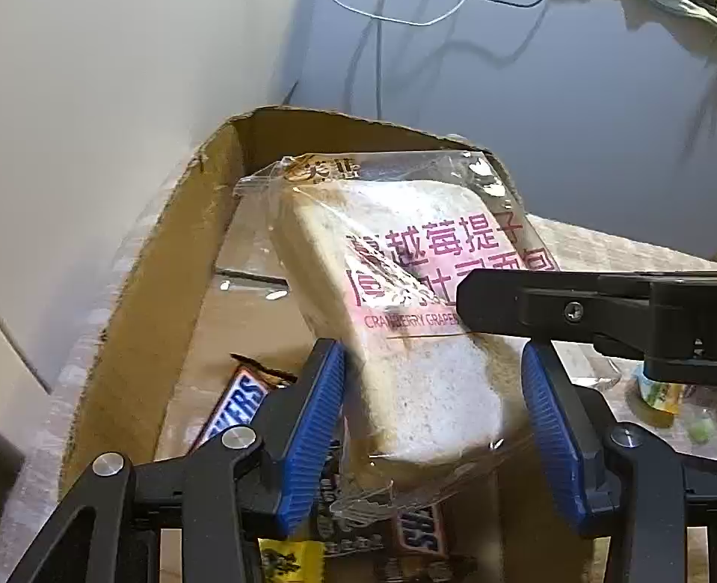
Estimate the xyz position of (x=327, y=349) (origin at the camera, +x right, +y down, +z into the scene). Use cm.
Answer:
(-0.8, 1.5, 11.6)

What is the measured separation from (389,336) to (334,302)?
0.73 inches

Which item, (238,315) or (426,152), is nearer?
(426,152)

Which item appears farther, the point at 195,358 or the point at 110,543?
the point at 195,358

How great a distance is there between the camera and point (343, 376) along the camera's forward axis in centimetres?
12.1

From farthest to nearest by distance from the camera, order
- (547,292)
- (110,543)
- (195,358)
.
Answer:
(195,358) → (547,292) → (110,543)

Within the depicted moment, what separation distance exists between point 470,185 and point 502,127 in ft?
2.01

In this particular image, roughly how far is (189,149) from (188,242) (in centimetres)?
17.0

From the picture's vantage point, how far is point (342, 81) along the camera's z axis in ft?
2.26

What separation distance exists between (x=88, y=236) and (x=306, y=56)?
55.7 centimetres

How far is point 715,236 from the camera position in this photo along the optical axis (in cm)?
78.0

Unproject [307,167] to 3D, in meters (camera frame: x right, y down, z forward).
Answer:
(-0.018, -0.042, 0.153)

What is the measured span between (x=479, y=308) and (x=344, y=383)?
1.70 inches

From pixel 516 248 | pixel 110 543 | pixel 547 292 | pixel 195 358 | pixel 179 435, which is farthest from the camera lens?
pixel 195 358

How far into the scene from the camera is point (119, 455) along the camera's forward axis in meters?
0.08

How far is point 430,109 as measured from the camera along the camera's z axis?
70.1 cm

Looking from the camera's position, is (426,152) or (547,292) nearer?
(547,292)

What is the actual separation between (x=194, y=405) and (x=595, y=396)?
0.17 metres

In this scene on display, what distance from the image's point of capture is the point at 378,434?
4.28 inches

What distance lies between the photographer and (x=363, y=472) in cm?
11.5

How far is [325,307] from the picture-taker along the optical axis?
0.442 feet

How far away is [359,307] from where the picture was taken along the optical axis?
0.13 metres

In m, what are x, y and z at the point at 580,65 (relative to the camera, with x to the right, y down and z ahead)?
(0.339, -0.349, 0.592)
